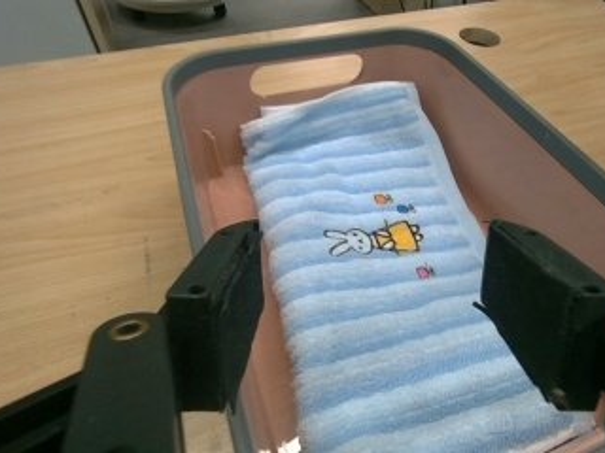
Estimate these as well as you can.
Estimate how far from the lens the folded blue towel at (384, 284) is. Answer: 23.0 centimeters
How far are the folded blue towel at (384, 284) and the point at (224, 23) from each other? Answer: 178.4 centimeters
Does the point at (445, 93) appear deeper in the image than the point at (224, 23)? (yes/no) Answer: No
At what distance from the camera does the point at (371, 25) appear? Answer: 48.4 centimeters
please estimate depth for the point at (38, 48) Answer: 121.4 centimeters
How far is it from the point at (445, 93) over to the point at (371, 25)? Answer: 24.7 centimeters
Compared with the point at (241, 427), is the point at (69, 97) farther from the camera? (yes/no) Answer: Yes
